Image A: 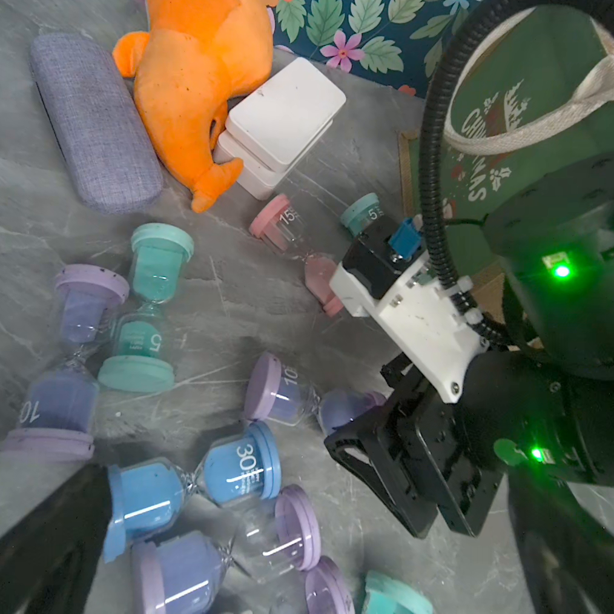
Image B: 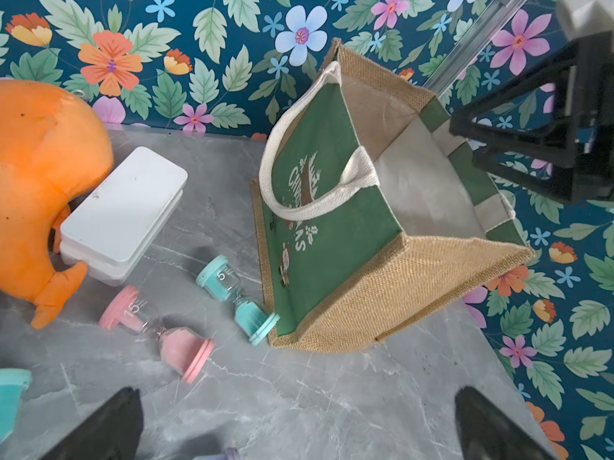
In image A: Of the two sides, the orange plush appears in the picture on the left.
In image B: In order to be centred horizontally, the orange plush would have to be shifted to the right.
